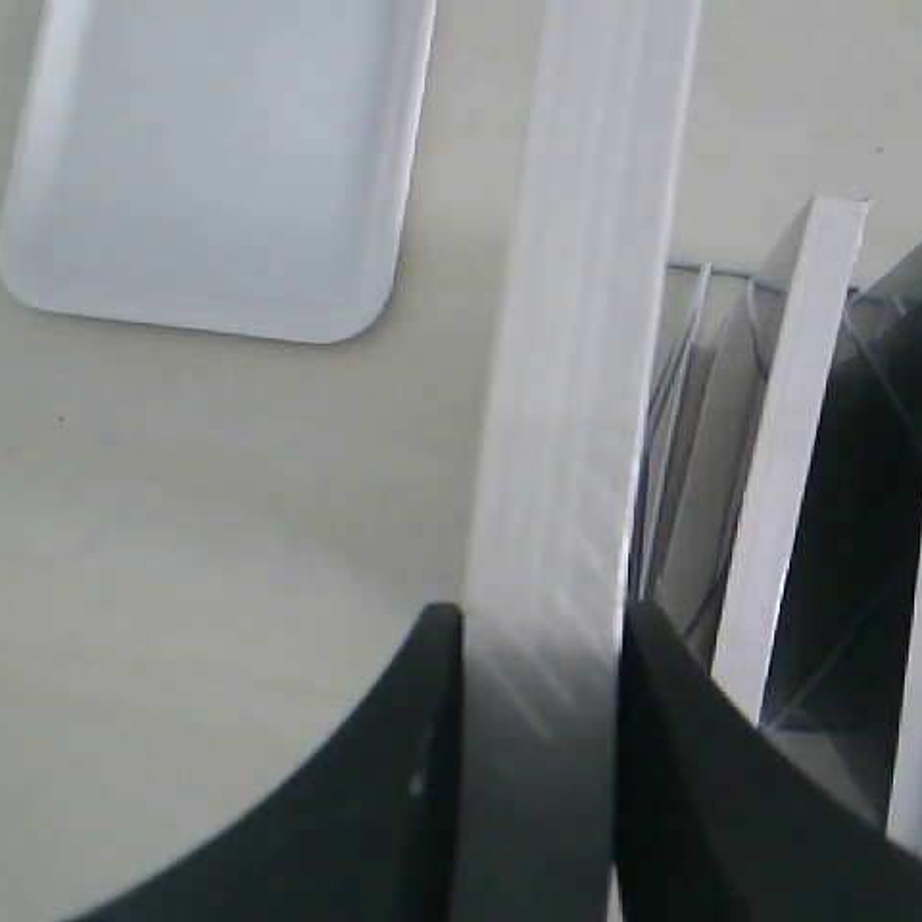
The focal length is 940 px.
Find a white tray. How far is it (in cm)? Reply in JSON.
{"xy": [221, 156], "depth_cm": 45.9}
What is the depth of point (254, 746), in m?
0.424
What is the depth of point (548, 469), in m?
0.098
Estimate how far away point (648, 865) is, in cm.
6.6
